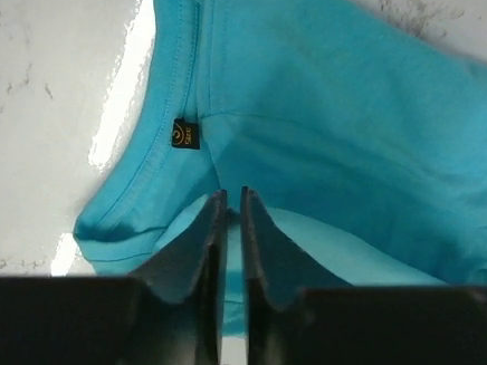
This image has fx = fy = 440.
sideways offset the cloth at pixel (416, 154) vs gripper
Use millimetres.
right 104 millimetres
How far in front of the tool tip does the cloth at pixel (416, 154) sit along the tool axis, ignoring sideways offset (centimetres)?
about 7.4 centimetres
